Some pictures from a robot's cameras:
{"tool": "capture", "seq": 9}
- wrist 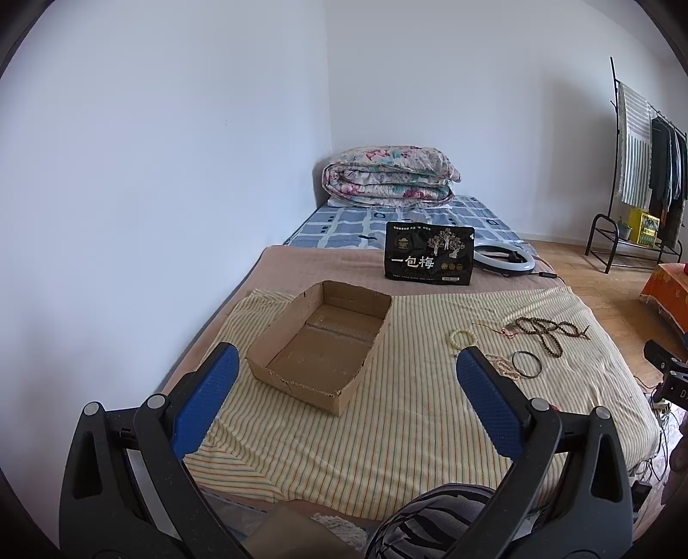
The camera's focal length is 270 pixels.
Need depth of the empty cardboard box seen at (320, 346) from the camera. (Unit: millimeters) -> 479
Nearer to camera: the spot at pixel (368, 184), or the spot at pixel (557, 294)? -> spot at pixel (557, 294)
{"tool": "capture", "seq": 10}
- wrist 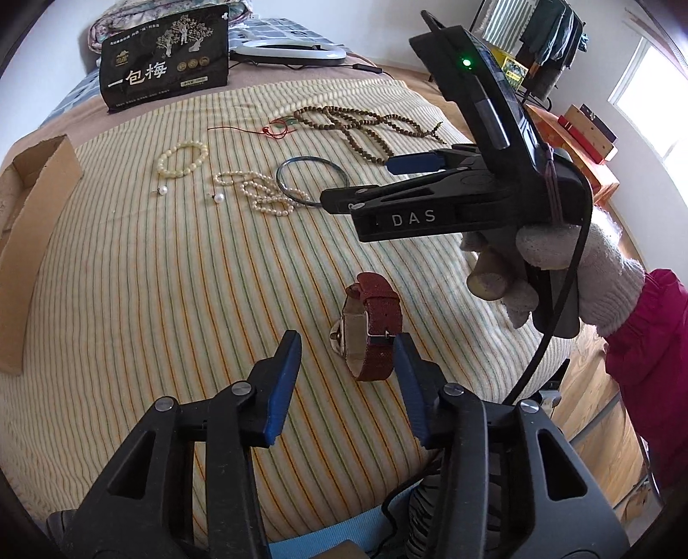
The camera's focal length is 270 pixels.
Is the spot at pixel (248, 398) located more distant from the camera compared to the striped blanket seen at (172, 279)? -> no
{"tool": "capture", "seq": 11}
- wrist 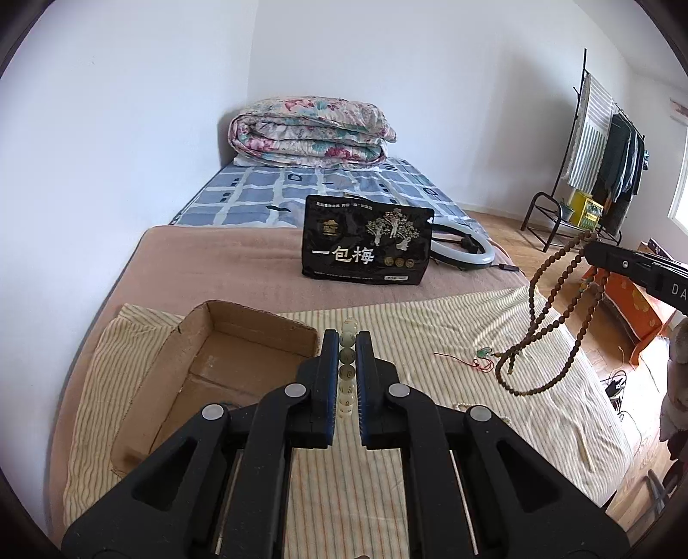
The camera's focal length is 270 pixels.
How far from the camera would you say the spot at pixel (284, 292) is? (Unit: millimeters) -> 450
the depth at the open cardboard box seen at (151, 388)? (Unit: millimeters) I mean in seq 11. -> 214
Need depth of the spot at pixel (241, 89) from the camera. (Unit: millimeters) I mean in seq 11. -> 1095
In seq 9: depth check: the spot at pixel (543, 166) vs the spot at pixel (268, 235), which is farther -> spot at pixel (543, 166)
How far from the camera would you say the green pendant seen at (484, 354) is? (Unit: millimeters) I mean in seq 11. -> 381
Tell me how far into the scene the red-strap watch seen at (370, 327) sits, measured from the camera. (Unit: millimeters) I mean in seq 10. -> 128
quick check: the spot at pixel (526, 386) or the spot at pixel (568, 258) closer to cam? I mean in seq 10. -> spot at pixel (568, 258)
